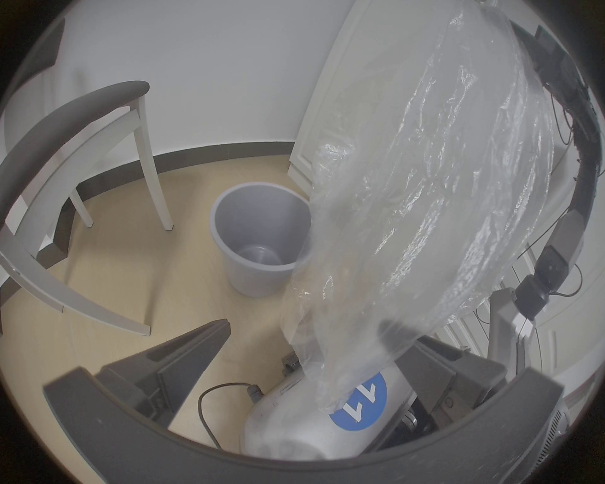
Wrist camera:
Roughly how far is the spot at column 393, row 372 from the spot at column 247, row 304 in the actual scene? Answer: My estimate is 0.38 metres.
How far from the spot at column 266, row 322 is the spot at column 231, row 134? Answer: My estimate is 0.83 metres.
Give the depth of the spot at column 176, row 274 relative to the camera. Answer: I'd estimate 0.40 metres.
